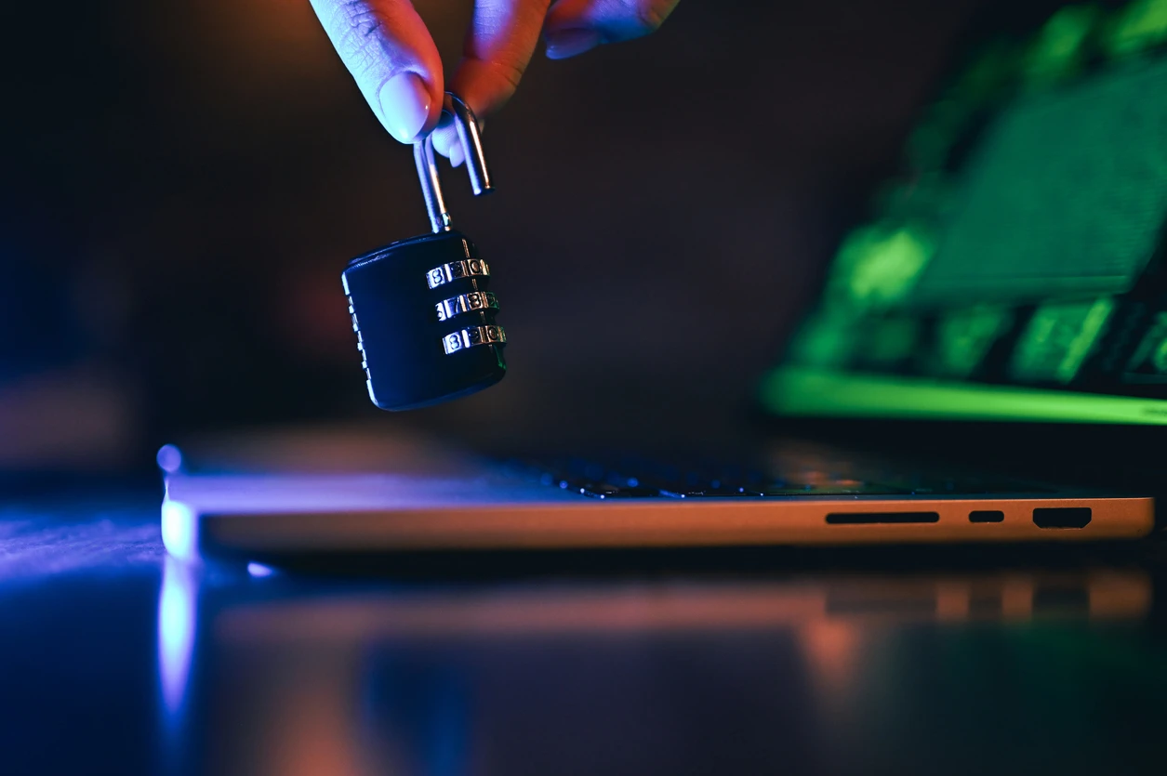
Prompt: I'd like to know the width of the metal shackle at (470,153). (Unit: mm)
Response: I'd put it at 19 millimetres.

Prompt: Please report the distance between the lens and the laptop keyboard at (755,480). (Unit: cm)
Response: 27.4 centimetres, roughly.

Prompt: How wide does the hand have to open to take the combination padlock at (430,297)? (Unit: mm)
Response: Close to 35 millimetres.

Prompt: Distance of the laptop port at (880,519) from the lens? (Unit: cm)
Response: Maybe 24.8 centimetres.

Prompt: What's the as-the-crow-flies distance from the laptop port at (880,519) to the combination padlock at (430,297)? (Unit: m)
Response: It comes to 0.110 metres.

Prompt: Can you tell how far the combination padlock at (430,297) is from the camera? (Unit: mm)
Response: 253 millimetres from the camera.

